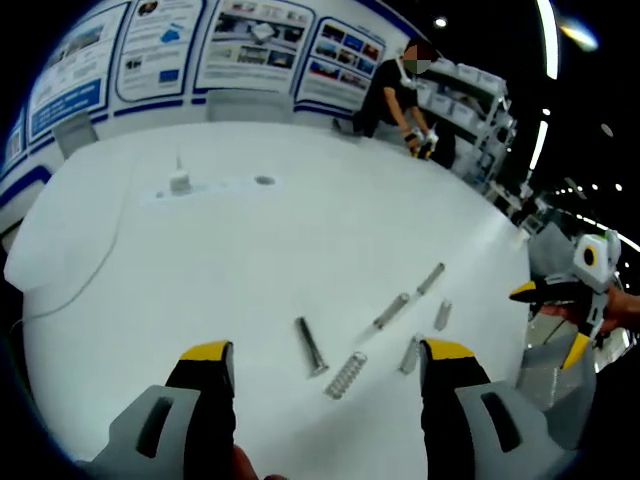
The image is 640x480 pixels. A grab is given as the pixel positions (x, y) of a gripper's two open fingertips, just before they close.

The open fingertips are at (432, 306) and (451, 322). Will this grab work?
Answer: Yes

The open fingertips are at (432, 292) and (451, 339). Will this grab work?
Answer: No

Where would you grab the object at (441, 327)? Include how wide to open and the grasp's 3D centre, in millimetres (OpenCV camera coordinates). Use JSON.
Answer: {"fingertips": [[432, 308], [451, 321]], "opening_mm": 39, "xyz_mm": [174, 103, 265]}

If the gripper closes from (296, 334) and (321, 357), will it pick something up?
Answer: No

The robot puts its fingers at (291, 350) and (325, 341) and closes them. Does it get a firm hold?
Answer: Yes

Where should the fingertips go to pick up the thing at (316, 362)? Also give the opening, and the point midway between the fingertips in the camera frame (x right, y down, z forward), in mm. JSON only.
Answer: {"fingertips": [[293, 352], [322, 340]], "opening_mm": 33, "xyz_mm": [-14, 98, 189]}

